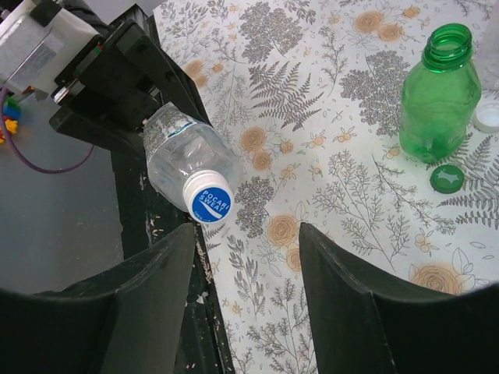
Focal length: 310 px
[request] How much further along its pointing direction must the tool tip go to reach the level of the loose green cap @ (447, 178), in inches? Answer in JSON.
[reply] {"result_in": 5.2}
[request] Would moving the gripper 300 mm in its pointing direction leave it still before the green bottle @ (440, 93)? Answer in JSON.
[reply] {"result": false}
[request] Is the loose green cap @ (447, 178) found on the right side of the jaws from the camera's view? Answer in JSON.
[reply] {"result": true}
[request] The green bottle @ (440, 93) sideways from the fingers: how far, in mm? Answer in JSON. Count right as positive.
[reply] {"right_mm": 151}
